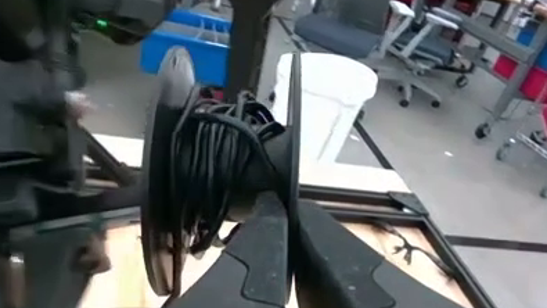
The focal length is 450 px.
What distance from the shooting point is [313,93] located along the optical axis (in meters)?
1.822

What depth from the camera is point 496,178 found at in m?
2.980

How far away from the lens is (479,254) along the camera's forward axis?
2.221 metres

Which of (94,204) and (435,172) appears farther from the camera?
(435,172)

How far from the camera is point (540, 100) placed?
10.538ft

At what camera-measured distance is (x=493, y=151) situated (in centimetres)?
334.5

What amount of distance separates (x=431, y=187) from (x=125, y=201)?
2.627 m

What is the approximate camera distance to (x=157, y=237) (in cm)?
11.5

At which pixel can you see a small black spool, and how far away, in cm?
[216, 178], 12.4 cm

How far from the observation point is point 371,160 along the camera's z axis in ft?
8.991

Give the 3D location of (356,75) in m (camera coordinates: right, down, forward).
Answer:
(0.360, -0.344, 1.976)

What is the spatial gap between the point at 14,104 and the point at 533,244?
273.8cm

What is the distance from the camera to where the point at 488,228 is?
2450 mm

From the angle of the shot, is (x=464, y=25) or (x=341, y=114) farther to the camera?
(x=464, y=25)

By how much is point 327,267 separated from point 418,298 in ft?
0.051

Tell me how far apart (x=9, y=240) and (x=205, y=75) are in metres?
1.943

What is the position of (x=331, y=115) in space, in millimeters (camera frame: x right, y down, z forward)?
(240, -161, 1898)

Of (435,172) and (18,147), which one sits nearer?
(18,147)
